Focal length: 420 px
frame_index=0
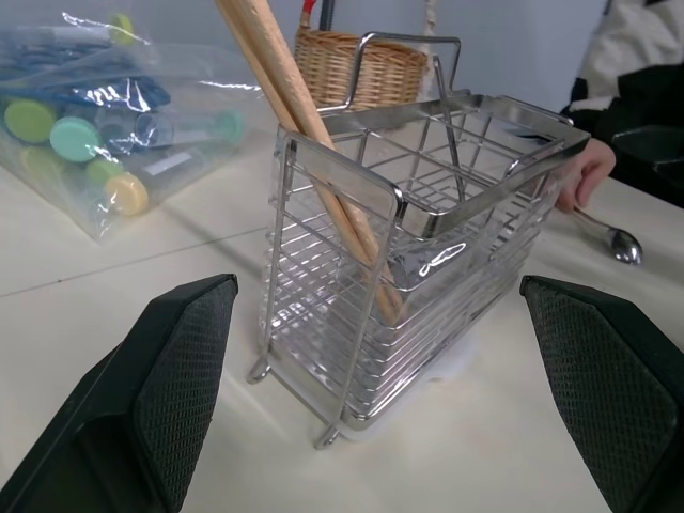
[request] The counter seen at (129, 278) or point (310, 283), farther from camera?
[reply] The counter seen at (129, 278).
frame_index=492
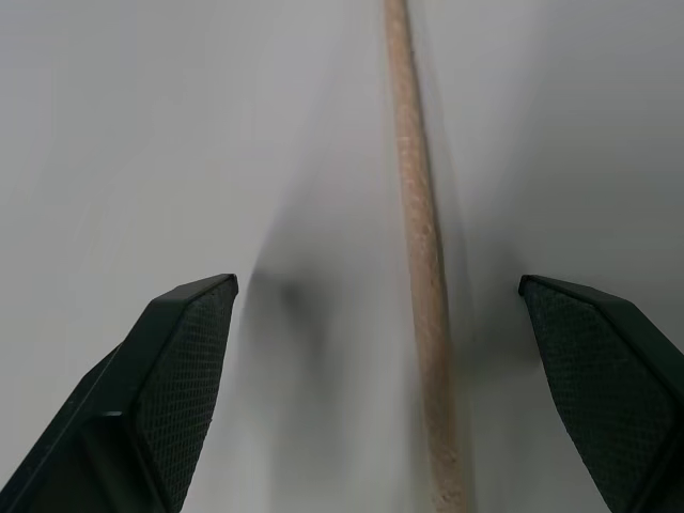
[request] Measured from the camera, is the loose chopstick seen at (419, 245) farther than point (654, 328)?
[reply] yes
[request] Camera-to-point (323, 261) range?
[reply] That's 10.4 centimeters.
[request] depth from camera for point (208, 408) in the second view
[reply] About 8.0 centimeters.
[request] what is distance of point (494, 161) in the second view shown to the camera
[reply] The depth is 9.9 centimeters.
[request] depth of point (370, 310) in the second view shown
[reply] 9.9 centimeters, roughly.
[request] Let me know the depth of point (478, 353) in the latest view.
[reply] The camera is 9.3 centimeters from point (478, 353) in the latest view.
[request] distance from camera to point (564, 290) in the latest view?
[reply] 8.4 centimeters or so.
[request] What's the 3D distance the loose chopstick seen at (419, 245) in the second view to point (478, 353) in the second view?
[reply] Best guess: 2.7 centimeters.
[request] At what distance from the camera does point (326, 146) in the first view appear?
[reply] Close to 15.6 centimeters.
